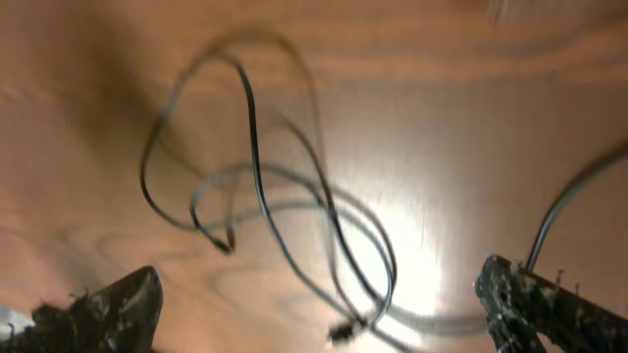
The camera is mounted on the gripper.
### Camera distance of the spot at (194, 231), in inches?
14 in.

### How far back from the lens is the spot at (182, 42), in inches?
11 in.

### what depth is the spot at (235, 193) at
I need it in inches.
13 in.

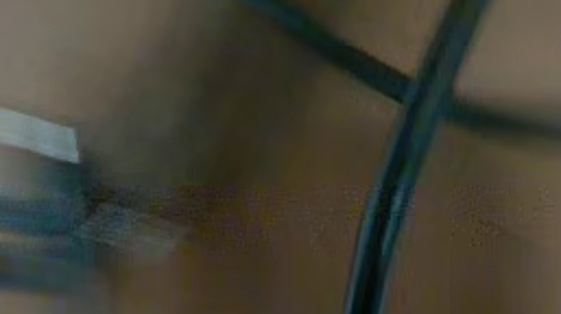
### Camera distance of the spot at (411, 38), in inches?
5 in.

### How far back from the lens is the spot at (25, 155), in inches?
6 in.

### what depth is the spot at (228, 236) at
I need it in inches.
5 in.

